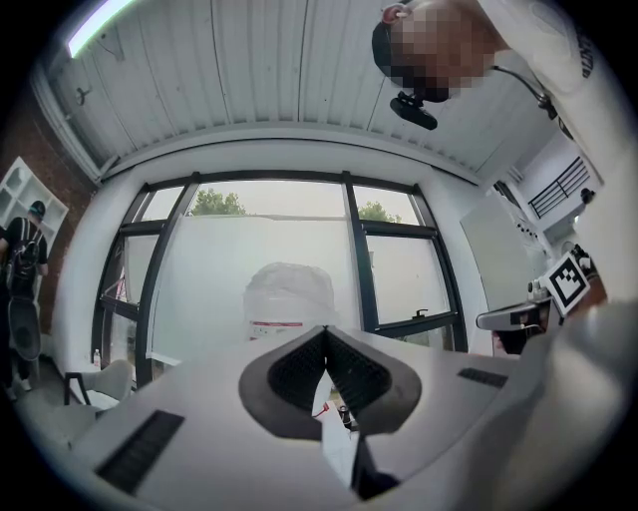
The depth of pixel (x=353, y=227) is 1.159 m.
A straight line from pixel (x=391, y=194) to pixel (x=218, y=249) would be 1.808 m long.
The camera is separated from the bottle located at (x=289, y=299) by 0.350 m.
